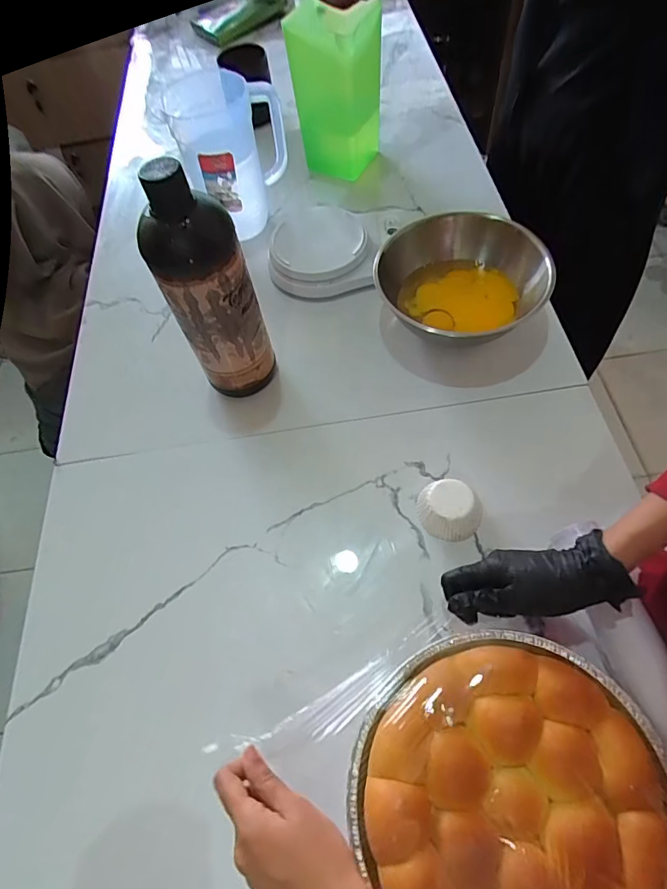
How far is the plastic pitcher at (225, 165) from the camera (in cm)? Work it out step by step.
Edges: (195, 70), (256, 236)
True size: about 24.0 cm
Size in pixels = sqrt((256 - 195)^2 + (236 - 70)^2) = 177 px
Focal length: about 480 px
Depth = focal length * true size / size in pixels = 480 * 24.0 / 177 = 65.1 cm
